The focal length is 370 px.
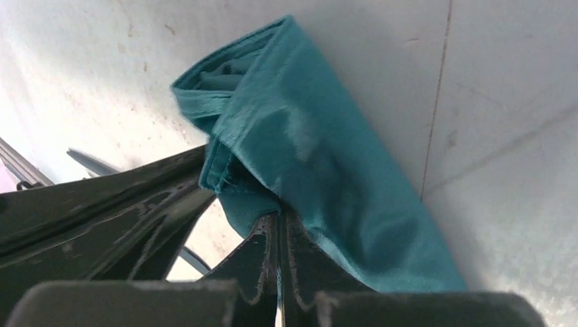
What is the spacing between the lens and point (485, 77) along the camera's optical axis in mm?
90

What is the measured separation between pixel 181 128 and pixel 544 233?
6.49 inches

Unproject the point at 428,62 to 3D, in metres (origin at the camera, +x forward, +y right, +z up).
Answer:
(0.097, 0.037, 0.027)

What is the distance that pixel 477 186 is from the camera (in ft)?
0.340

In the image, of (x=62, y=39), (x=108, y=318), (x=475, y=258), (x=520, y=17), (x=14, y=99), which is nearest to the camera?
(x=108, y=318)

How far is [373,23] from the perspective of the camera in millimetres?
102

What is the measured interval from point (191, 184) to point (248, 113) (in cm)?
3.7

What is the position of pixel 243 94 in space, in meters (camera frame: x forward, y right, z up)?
(0.117, -0.014, 0.022)

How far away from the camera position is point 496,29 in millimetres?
84

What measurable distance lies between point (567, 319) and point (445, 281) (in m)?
0.033

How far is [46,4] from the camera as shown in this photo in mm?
235

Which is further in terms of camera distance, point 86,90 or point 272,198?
point 86,90

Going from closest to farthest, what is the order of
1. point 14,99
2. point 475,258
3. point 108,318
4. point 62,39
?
point 108,318, point 475,258, point 62,39, point 14,99

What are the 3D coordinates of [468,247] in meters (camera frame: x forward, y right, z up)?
(0.115, 0.057, -0.026)

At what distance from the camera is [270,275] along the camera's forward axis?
8.2cm

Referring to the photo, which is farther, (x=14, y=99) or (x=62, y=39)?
(x=14, y=99)

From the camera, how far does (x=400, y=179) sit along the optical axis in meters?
0.117

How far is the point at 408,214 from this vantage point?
0.118 metres

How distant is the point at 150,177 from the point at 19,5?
240 mm

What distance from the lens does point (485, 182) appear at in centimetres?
10.2

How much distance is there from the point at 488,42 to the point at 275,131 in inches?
2.48

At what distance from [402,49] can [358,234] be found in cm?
6.1

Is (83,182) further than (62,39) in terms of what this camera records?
No
